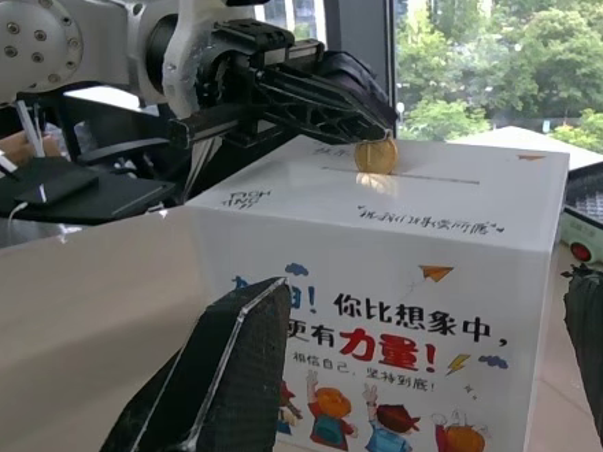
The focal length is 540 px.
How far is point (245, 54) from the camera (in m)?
0.256
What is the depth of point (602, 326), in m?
0.087
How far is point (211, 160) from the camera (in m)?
0.278
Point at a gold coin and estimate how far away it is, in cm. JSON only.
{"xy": [376, 155], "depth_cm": 26.8}
